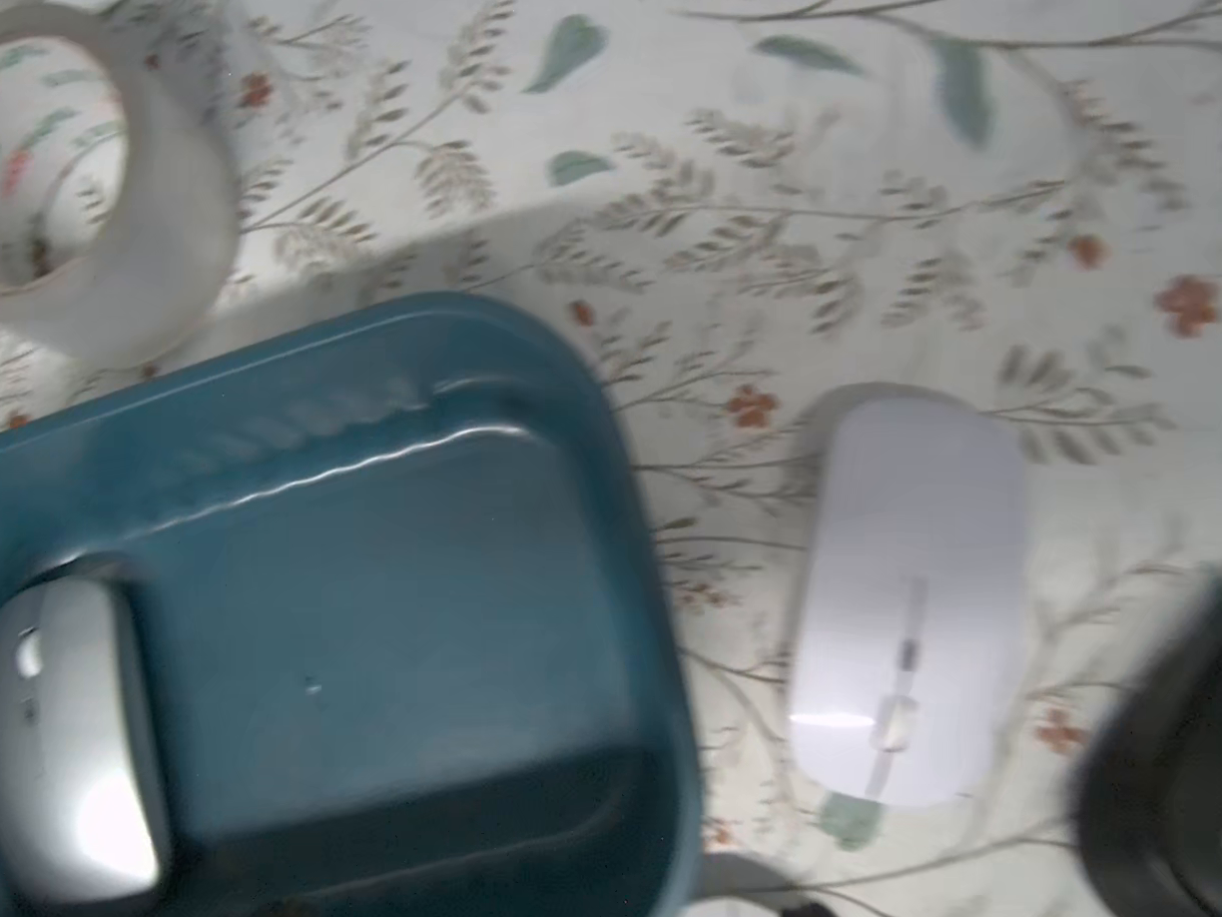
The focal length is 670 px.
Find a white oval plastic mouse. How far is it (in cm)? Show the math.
Pixel: (904, 599)
Edges: (800, 585), (1028, 617)
Size in pixels = √((1028 - 800)² + (617 - 585)²) = 230 px
Real size ≈ 6.3 cm
Depth = focal length · real size / size in pixels = 670 · 6.3 / 230 = 18.4 cm
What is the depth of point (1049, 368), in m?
0.205
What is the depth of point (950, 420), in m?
0.200
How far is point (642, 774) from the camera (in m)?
0.212
